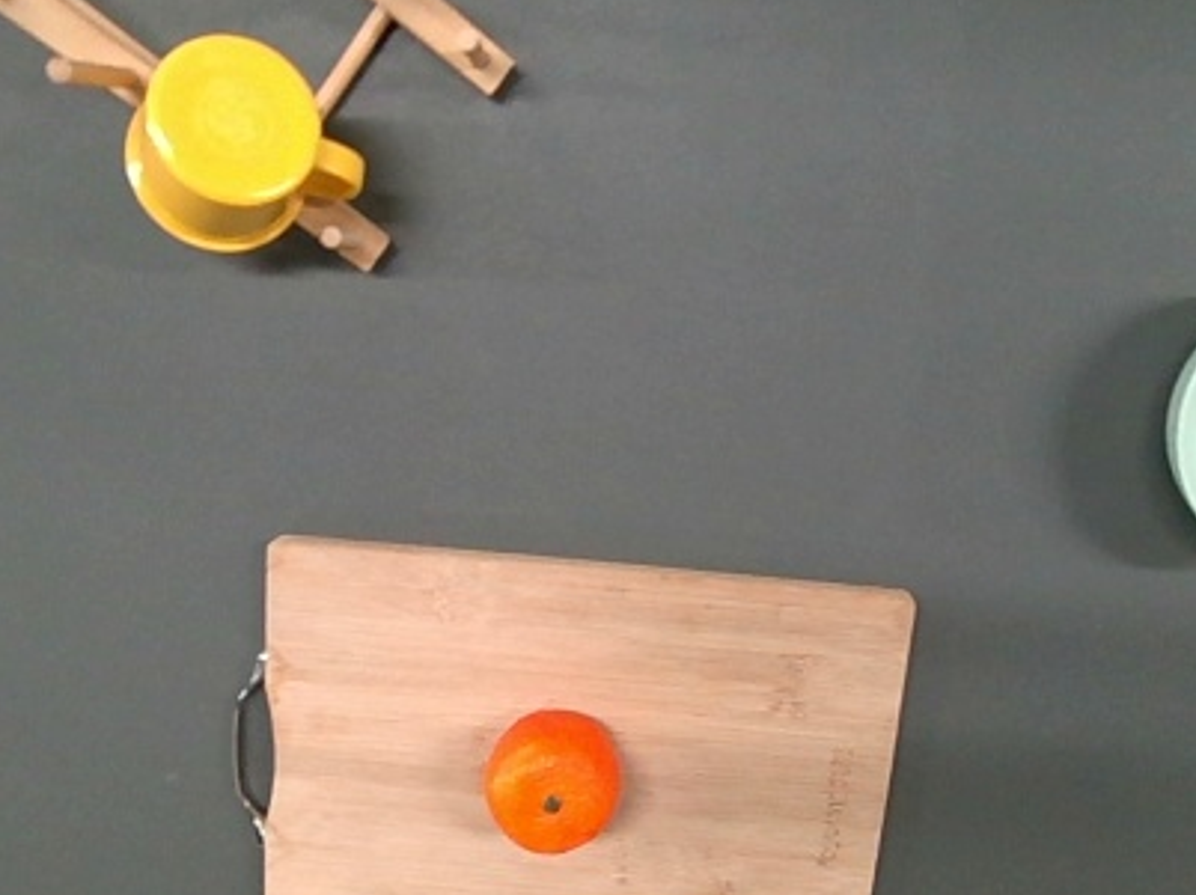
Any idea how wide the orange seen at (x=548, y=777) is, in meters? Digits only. 0.065
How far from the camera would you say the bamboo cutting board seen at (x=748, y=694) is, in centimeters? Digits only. 59.8
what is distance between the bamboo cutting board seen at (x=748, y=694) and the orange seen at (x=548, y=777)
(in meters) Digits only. 0.116
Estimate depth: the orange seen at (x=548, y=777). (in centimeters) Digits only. 54.9
